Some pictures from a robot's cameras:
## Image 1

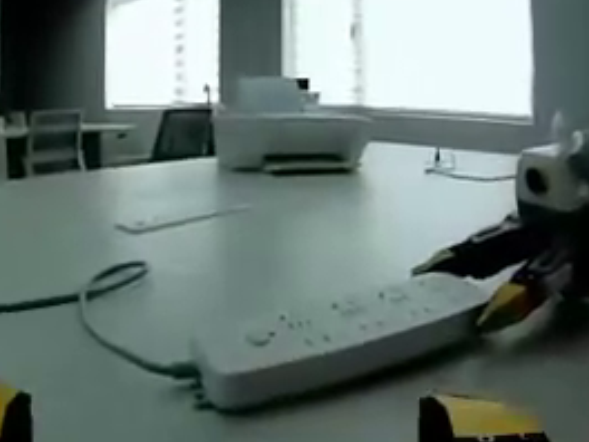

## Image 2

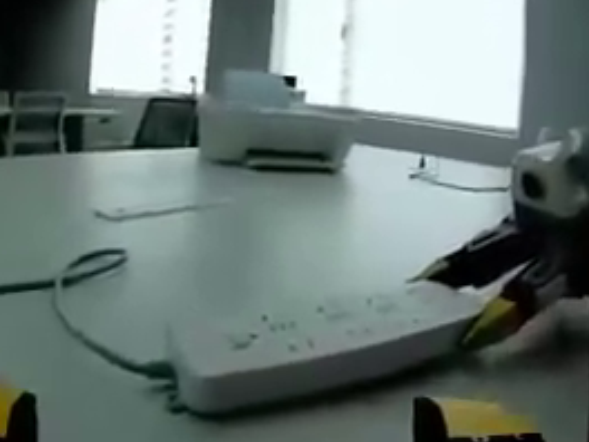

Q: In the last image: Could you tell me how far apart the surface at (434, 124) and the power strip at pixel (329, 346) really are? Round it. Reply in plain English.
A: Straight-line distance, the surface at (434, 124) to the power strip at pixel (329, 346): 2.6 m.
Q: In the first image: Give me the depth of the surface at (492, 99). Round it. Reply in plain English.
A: The surface at (492, 99) appears at a camera distance of 2.5 m.
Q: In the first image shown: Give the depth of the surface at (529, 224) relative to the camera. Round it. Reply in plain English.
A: The distance from the camera to the surface at (529, 224) comes out to 0.4 m.
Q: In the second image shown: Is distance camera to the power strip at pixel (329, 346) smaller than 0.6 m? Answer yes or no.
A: Yes
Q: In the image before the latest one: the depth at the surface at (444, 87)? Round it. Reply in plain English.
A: The camera sees the surface at (444, 87) at a depth of 2.7 m.
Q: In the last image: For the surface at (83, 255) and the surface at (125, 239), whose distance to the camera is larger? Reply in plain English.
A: Between the surface at (83, 255) and the surface at (125, 239), the more distant from the lens is the surface at (125, 239).
